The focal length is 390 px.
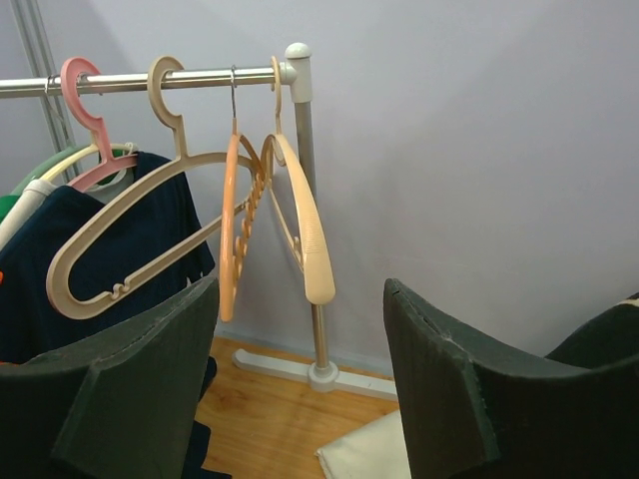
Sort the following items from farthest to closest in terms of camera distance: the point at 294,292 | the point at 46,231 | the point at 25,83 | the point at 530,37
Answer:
the point at 294,292 → the point at 530,37 → the point at 25,83 → the point at 46,231

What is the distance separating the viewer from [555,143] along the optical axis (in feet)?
1.741

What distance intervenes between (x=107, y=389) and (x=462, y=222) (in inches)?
24.13

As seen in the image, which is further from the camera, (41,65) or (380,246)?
(41,65)

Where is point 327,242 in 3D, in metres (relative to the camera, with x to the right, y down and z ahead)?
(0.021, 0.011, 0.725)

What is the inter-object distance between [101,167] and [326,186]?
0.357 metres

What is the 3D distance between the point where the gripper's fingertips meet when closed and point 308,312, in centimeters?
66.9

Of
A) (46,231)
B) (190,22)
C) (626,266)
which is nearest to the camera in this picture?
(46,231)

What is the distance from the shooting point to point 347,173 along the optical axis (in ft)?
2.167

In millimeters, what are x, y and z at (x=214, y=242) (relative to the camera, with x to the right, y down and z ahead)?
(-218, 12, 828)

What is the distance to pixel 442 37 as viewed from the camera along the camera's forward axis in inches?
21.06

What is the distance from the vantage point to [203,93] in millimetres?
705

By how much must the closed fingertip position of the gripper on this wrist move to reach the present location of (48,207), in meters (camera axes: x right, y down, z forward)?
(-0.243, -0.048, 0.209)

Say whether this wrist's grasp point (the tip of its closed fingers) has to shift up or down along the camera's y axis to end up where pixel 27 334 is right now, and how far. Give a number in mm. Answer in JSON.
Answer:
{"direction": "down", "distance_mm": 62}

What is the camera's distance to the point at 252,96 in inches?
26.47

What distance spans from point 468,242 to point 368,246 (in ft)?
0.551

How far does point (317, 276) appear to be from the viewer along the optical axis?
33.8 cm

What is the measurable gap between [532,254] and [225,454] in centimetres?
56.7

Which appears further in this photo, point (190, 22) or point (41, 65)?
point (41, 65)

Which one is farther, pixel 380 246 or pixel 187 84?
pixel 380 246

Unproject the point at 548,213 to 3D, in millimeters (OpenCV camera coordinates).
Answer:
(341, -35, 566)

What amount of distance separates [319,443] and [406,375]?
0.572 m

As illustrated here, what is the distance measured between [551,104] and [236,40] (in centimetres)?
49.4

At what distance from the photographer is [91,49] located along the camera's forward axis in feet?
2.511

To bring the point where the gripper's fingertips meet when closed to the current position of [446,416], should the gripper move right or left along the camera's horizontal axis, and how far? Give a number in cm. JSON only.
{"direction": "right", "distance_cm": 3.3}

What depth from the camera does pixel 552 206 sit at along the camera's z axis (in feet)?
1.841

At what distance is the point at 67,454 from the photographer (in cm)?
6.3
